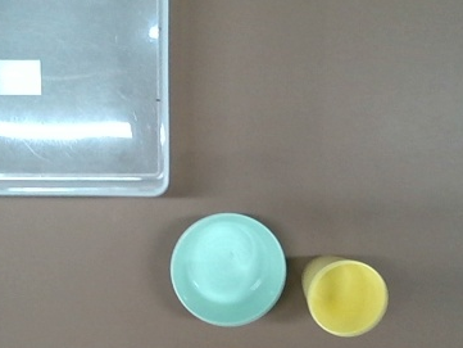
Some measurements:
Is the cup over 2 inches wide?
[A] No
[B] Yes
B
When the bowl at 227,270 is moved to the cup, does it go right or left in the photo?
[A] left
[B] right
B
